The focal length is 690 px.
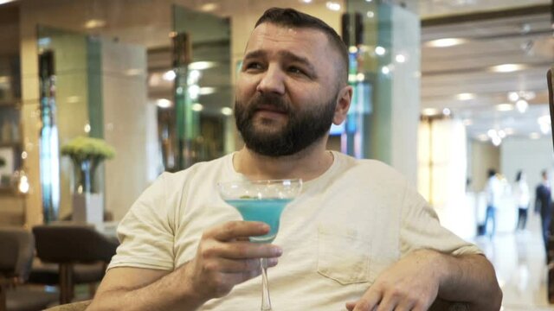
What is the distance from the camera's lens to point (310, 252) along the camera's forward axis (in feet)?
5.31

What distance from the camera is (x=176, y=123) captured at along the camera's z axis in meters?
7.17

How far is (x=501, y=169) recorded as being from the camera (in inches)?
1235

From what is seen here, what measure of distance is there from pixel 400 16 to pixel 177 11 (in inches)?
95.7

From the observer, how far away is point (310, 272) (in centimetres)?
161

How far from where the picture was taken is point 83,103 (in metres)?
8.27

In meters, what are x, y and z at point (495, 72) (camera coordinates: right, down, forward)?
(4.11, -1.55, 12.99)

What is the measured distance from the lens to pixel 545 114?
20.8 m

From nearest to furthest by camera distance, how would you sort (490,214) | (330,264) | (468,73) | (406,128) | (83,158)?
(330,264) < (83,158) < (406,128) < (468,73) < (490,214)

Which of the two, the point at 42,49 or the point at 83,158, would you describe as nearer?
the point at 83,158

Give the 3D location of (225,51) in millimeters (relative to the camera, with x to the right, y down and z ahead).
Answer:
(-563, -1139, 7547)

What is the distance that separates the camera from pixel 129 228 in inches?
65.3

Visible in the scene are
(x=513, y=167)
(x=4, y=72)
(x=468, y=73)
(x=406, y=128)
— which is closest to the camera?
(x=406, y=128)

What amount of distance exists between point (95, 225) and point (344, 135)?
2350 mm

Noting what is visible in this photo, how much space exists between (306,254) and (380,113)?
5848 millimetres

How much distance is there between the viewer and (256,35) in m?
1.70

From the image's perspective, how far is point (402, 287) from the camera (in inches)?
54.8

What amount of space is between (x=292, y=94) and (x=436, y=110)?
61.6 feet

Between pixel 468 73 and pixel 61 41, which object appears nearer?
pixel 61 41

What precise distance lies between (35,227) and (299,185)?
12.8 ft

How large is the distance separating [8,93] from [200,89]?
3.74 m

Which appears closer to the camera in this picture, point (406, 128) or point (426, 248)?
point (426, 248)

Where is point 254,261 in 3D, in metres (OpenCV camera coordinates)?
(-0.04, 0.18, 1.17)
